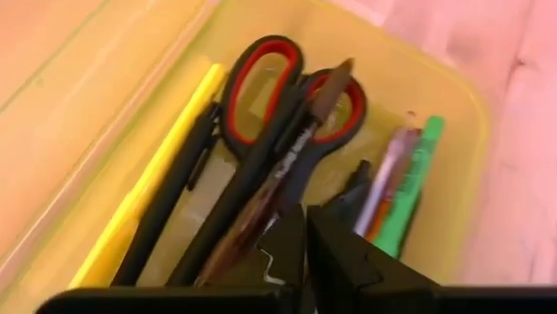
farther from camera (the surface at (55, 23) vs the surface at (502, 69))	surface at (502, 69)
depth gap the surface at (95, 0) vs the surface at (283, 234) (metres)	0.111
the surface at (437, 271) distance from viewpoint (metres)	0.164
